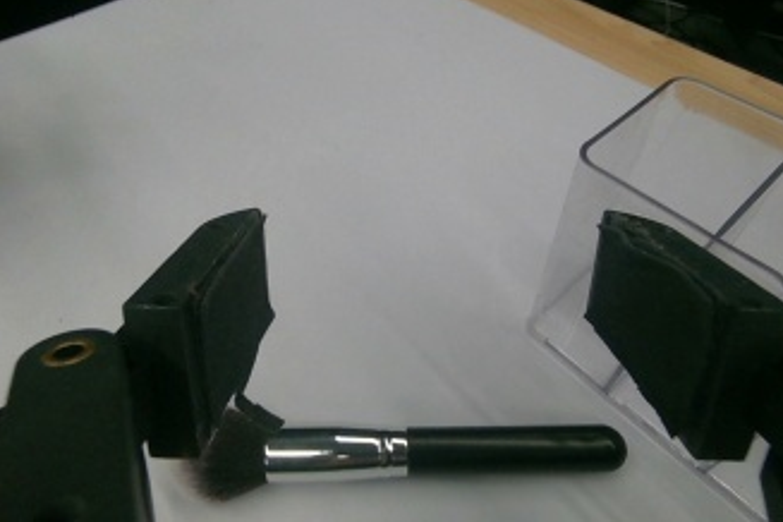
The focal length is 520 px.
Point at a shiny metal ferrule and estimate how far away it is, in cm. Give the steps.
Position in the image: (302, 448)
Edge pixels: (266, 450), (405, 450)
Size in pixels = 405 - 266 = 139 px
Real size ≈ 4.9 cm
Depth = focal length * real size / size in pixels = 520 * 4.9 / 139 = 18.3 cm
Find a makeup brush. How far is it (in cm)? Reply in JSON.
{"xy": [255, 448], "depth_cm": 18.8}
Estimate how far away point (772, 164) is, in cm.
16.8
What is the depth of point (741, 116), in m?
0.17
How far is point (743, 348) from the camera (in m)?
0.07
